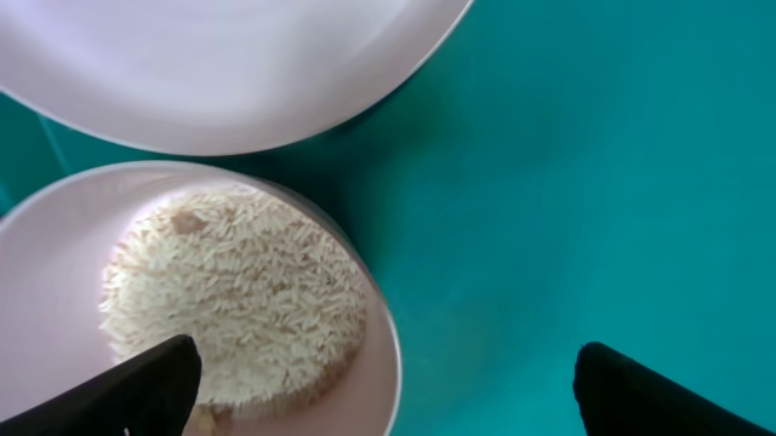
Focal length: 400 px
### The gripper should point straight at the bowl @ (63, 229). How far must it move in each in-plane direction in centimeters?
Translate 9 cm to the left and 2 cm up.

### Please estimate how far the bowl @ (63, 229) lies ahead of the gripper tips along its pointing axis. In centimeters, please.
Around 3 cm to go.

